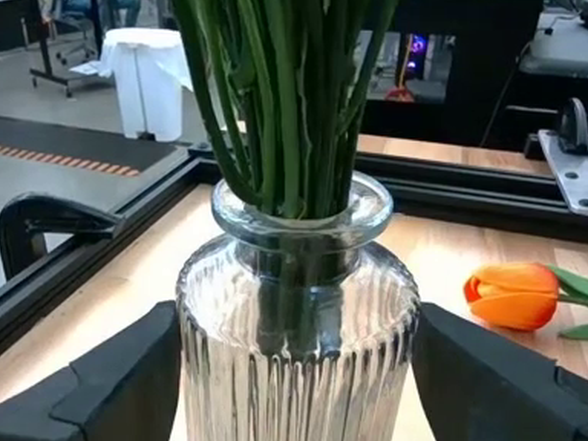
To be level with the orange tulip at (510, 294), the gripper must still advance 13 cm.
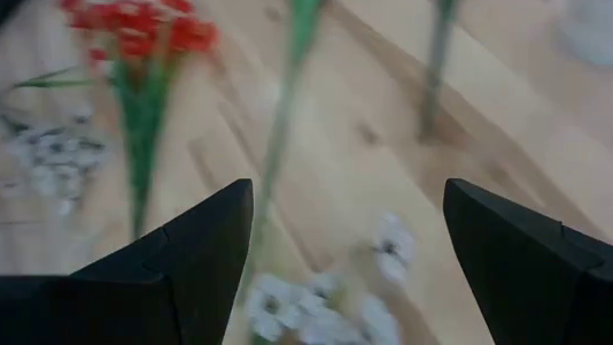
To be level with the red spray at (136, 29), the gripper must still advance 26 cm.
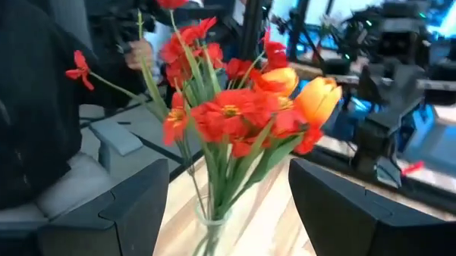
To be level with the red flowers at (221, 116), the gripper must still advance 10 cm.
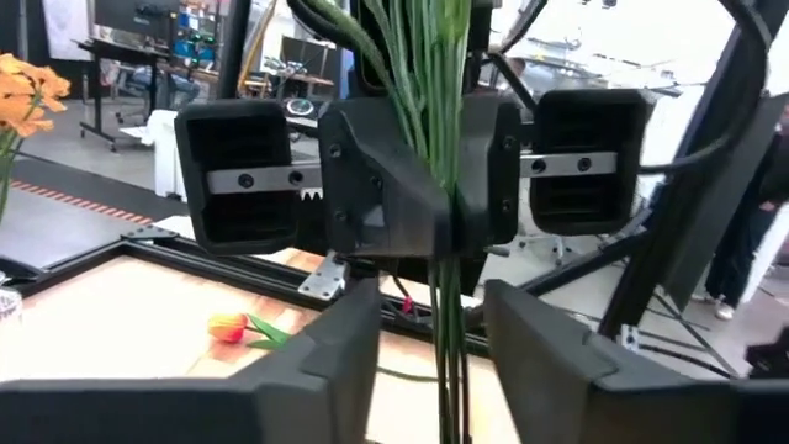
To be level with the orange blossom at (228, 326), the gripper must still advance 30 cm.
